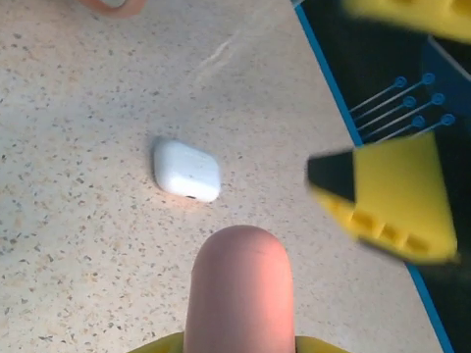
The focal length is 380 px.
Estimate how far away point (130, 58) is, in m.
0.319
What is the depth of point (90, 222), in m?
0.240
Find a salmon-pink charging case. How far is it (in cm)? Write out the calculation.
Position in the image: (238, 316)
Edges: (183, 339), (294, 339)
Size in the image = 294 - 183 = 111 px
Real size ≈ 2.0 cm
Distance = focal length · real size / size in the image = 380 · 2.0 / 111 = 6.8 cm
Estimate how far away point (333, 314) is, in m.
0.399
